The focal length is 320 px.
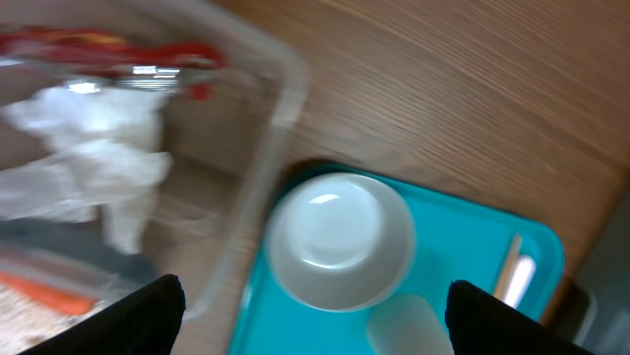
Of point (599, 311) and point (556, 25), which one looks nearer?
point (556, 25)

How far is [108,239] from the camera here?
0.282 meters

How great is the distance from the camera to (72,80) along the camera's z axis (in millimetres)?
253

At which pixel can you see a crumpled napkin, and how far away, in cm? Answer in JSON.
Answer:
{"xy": [94, 157], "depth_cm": 24.8}

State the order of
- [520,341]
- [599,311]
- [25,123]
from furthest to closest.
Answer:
[599,311], [25,123], [520,341]

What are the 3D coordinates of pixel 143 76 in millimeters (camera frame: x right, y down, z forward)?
(-136, -79, 249)

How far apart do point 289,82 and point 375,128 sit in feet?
0.285

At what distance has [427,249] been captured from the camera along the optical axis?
324 millimetres

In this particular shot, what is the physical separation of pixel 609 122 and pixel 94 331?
43.2 centimetres

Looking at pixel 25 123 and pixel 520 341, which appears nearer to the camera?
pixel 520 341

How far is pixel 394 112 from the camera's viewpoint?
0.291m

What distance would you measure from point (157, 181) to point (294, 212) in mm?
123

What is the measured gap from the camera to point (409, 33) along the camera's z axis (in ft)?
0.908

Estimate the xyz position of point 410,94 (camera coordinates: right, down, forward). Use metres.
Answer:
(0.085, -0.076, 0.289)

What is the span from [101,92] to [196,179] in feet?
0.320

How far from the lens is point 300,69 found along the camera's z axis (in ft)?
0.895

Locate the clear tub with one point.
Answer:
[281, 108]

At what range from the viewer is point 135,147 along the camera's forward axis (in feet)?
0.832

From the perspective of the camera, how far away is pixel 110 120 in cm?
24.0
